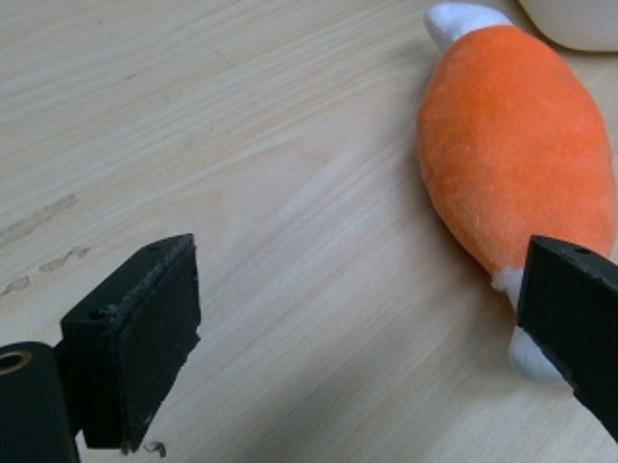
> What distance is pixel (255, 99) from the camera at (cm)? Answer in a sentence.
The z-distance from the camera to pixel (255, 99) is 21.7 centimeters.
> How much is the distance from the orange plush near (518, 145) to pixel (306, 425) (cm)? Answer in a sentence.
As the crow flies, the orange plush near (518, 145) to pixel (306, 425) is 12.2 centimeters.
> Using depth, how far is pixel (255, 99) from pixel (545, 166) (cm)? Answer in a sentence.
distance from pixel (255, 99) to pixel (545, 166) is roughly 14.1 centimeters
> What is the Euclidean distance between pixel (215, 352) and pixel (56, 325) (cm)? Answer in a sentence.
The distance of pixel (215, 352) from pixel (56, 325) is about 5.9 centimeters.
> camera to the orange plush near (518, 145) distance pls
[cm] Answer in a sentence.
The distance between the lens and the orange plush near (518, 145) is 14.6 centimeters.
